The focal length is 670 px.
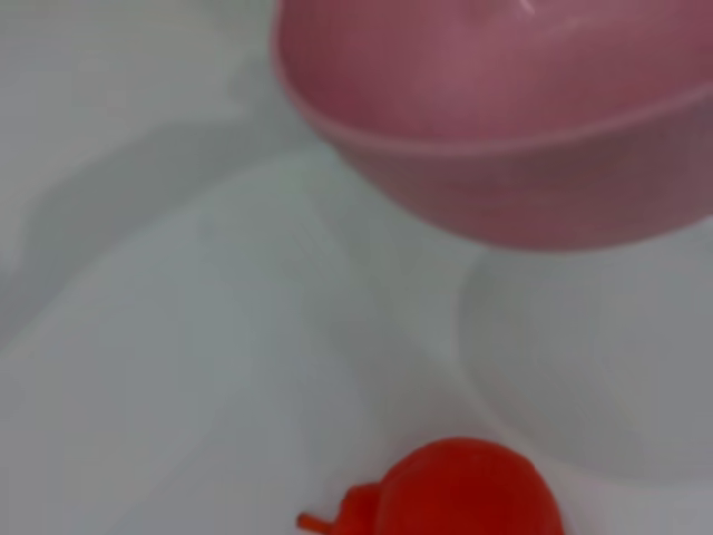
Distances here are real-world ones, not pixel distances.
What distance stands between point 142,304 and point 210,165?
78mm

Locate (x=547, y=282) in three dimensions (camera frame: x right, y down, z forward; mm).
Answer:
(78, 6, 289)

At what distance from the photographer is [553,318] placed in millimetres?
276

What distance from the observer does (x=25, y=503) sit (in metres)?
0.256

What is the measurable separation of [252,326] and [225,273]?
2.8cm

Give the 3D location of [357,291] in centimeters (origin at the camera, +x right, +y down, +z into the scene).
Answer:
(-0.3, 1.0, 28.6)

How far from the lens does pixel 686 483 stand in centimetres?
24.3

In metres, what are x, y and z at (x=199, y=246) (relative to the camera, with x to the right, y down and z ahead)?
(-0.074, -0.010, 0.304)

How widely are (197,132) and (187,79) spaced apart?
1.61 inches

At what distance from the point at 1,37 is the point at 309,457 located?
0.310m

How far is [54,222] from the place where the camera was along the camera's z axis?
0.320 meters

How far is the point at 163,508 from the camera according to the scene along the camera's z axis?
0.827 feet

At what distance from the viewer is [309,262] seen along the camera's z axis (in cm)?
29.5

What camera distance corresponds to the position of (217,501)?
0.826ft

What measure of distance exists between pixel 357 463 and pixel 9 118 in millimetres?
260

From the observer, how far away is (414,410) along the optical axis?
26.2cm

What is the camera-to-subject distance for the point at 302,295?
288 millimetres

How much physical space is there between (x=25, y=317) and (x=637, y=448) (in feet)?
0.840

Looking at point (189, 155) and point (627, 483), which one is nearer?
point (627, 483)
